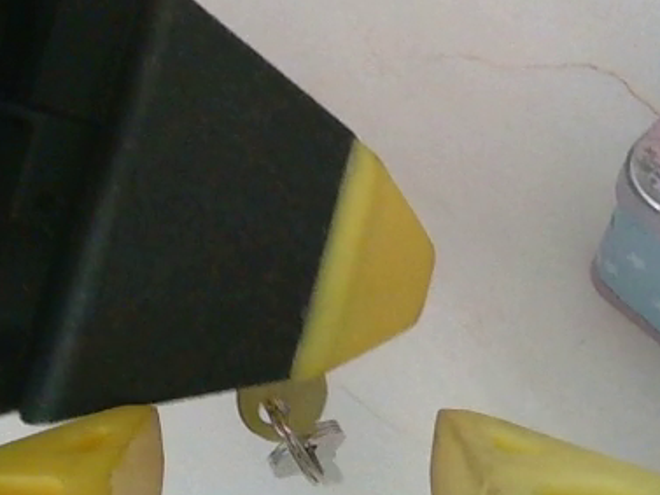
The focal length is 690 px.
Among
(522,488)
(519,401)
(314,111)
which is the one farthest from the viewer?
(519,401)

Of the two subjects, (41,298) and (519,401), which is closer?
(41,298)

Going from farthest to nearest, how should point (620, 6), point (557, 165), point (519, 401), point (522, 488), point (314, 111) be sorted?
point (620, 6) > point (557, 165) > point (519, 401) > point (314, 111) > point (522, 488)

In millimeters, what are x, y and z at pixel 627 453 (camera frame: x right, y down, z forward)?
(93, 64, 225)

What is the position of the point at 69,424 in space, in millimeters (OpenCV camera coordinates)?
(-32, 22, 84)

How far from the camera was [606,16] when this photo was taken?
294 mm

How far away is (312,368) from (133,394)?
25 mm

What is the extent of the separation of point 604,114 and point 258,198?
22.2cm

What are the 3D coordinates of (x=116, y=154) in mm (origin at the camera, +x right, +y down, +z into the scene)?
(-27, -12, 86)

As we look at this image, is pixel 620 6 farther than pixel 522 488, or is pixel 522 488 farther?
pixel 620 6

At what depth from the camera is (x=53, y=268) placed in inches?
3.58

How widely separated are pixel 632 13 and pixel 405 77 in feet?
0.33

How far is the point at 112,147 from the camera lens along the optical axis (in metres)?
0.09

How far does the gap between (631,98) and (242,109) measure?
231mm

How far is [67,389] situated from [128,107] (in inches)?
1.44

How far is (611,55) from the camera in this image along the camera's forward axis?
0.939 feet

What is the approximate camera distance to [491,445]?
82mm

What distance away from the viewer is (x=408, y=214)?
11.2cm

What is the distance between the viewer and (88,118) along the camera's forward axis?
0.294 ft

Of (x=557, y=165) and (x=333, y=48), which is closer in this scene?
(x=557, y=165)

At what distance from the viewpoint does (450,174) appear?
276 mm

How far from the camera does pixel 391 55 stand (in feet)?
1.00

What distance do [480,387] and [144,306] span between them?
17.4cm
